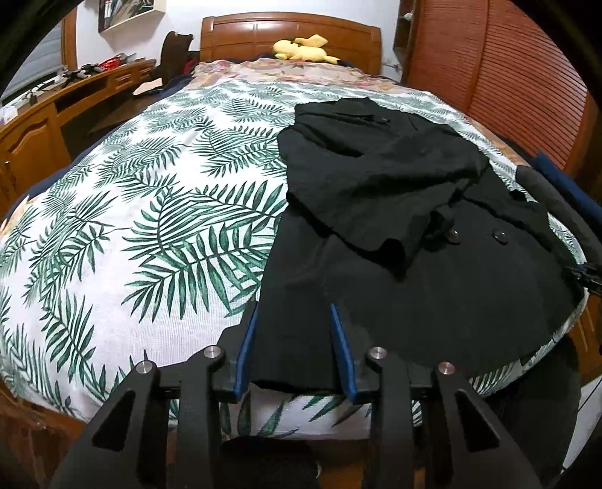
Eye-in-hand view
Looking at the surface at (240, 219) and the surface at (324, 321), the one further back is the surface at (240, 219).
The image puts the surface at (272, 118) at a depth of 15.1 in.
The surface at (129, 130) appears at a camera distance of 14.7 in.
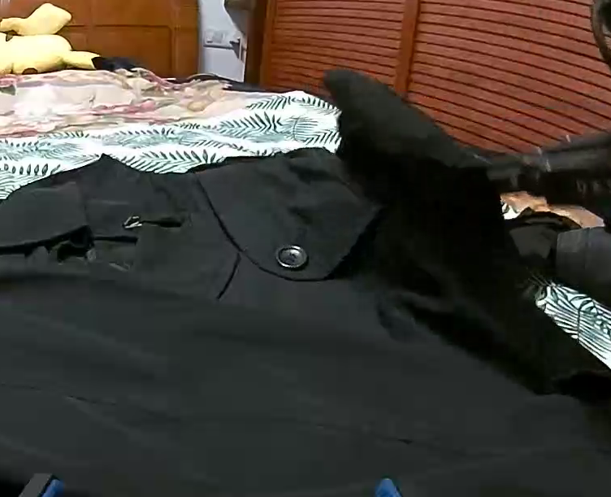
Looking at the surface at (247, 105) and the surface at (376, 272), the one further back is the surface at (247, 105).
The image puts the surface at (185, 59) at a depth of 67.0 in.
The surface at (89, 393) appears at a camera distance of 7.2 in.
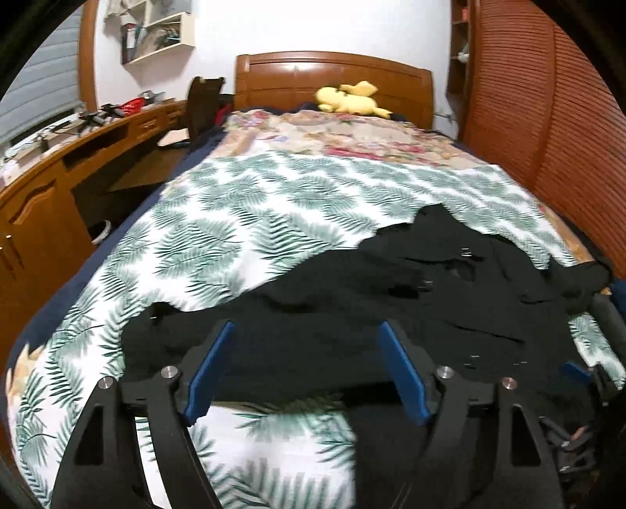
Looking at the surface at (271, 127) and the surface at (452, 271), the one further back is the surface at (271, 127).
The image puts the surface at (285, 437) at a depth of 6.5 in.
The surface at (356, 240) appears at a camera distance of 14.8 in.
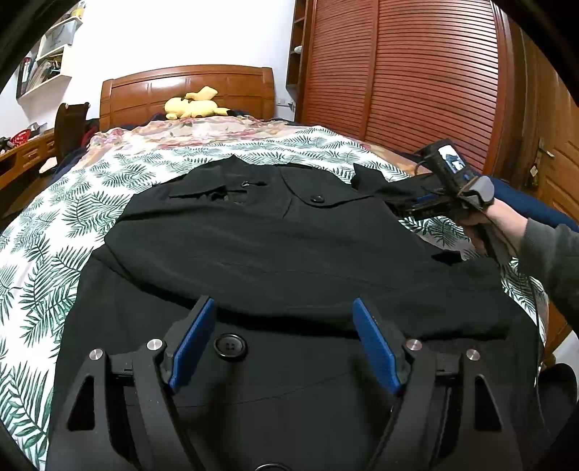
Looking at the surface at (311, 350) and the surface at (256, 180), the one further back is the surface at (256, 180).
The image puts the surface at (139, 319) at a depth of 5.6 in.
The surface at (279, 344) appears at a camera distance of 5.6 in.
